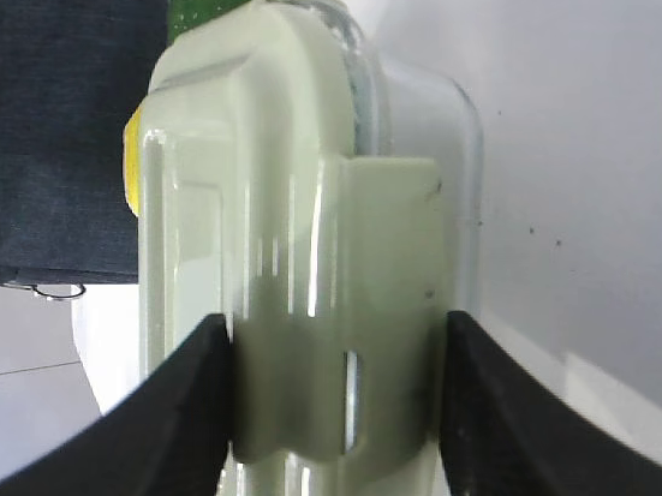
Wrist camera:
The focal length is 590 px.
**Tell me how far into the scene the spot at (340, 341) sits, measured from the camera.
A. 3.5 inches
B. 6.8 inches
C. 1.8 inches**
A

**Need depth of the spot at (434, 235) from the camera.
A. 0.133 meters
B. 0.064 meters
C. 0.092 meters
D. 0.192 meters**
C

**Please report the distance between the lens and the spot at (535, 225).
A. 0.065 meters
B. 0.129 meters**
B

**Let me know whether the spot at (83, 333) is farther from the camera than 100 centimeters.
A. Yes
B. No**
B

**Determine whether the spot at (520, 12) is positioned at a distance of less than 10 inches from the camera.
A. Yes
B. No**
A

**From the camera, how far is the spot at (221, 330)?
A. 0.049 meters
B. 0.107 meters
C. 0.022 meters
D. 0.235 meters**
B

